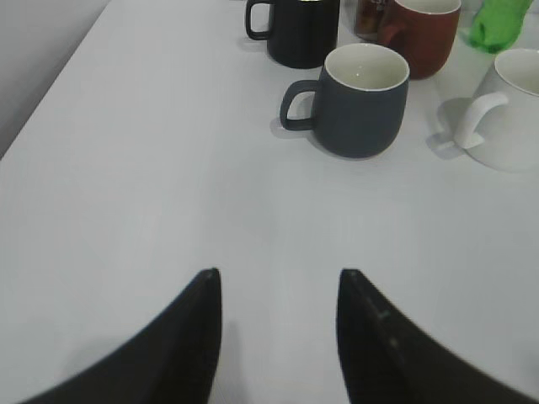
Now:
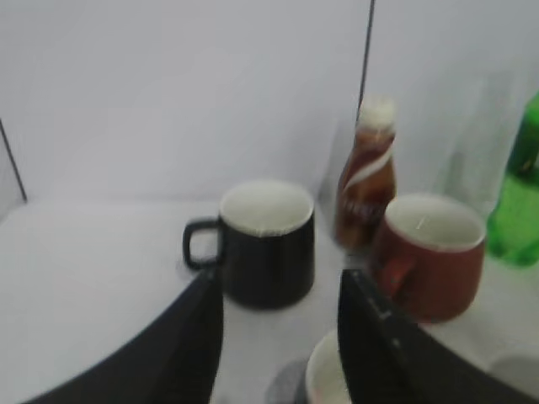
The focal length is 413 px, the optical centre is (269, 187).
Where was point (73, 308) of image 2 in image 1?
[169, 58]
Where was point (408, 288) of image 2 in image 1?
[399, 47]
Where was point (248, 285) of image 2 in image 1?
[289, 45]
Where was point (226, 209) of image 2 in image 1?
out of view
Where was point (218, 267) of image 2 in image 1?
[268, 38]
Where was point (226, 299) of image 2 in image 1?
[271, 60]
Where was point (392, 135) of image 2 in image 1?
out of view
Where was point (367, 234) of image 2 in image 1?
[378, 22]
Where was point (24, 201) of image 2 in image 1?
out of view
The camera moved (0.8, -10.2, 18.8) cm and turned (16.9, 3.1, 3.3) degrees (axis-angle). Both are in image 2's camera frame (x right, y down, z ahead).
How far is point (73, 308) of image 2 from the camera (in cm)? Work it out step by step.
In image 1: (169, 58)
Lens distortion: small
Without the rotation = (169, 58) rotated by (-16.9, -3.1, -3.3) degrees = (146, 189)
Shift in y = 189 - 308 = -119 px
Pixels from centre = 189 - 187 = 2 px
Depth = (focal length × move down - pixels from centre × move ahead) / shift = (413 × (-10.2) - 2 × 18.8) / (-119) = (-4212.6 - 37.6) / (-119) = -4250.2 / (-119) = 35.7 cm
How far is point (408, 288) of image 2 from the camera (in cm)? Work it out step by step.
In image 1: (399, 47)
Lens distortion: small
Without the rotation = (399, 47) rotated by (-16.9, -3.1, -3.3) degrees = (364, 169)
Shift in y = 169 - 288 = -119 px
Pixels from centre = 169 - 187 = -18 px
Depth = (focal length × move down - pixels from centre × move ahead) / shift = (413 × (-10.2) - (-18) × 18.8) / (-119) = (-4212.6 - (-338.4)) / (-119) = -3874.2 / (-119) = 32.6 cm
